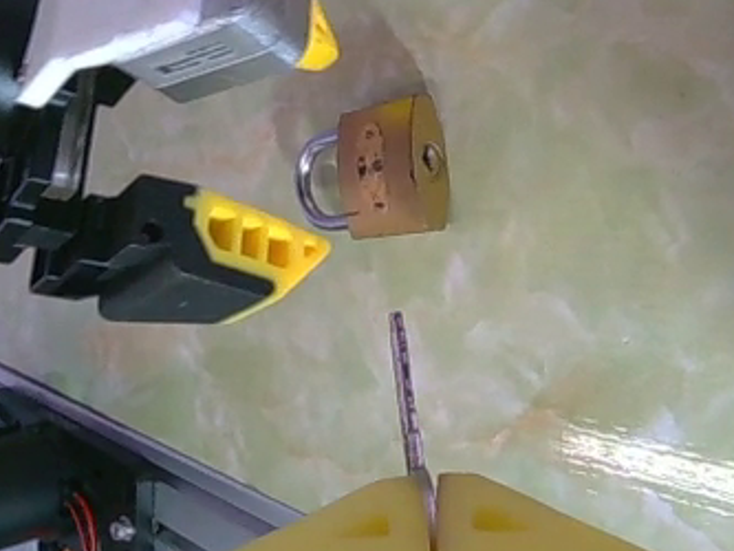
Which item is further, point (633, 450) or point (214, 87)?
point (633, 450)

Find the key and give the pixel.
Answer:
(406, 404)

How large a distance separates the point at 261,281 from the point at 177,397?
0.722 ft

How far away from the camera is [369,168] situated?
0.993ft

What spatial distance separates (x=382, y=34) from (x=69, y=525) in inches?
13.89

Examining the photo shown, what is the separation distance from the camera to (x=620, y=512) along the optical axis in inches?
10.47

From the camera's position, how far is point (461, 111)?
0.295 metres

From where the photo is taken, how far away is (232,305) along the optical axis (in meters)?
0.250

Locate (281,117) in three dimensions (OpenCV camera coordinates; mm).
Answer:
(-37, -68, 368)

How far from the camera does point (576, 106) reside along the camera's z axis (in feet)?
0.858

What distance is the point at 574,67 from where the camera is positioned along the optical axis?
261 millimetres

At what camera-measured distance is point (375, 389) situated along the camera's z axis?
34.0 cm

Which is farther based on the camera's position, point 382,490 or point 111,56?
point 111,56

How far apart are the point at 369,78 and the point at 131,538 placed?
28.8 cm

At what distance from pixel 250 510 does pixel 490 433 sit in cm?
15.4

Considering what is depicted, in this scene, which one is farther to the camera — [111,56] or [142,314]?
[142,314]

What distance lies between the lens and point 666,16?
0.776 ft

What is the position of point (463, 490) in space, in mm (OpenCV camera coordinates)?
(10, 21, 88)
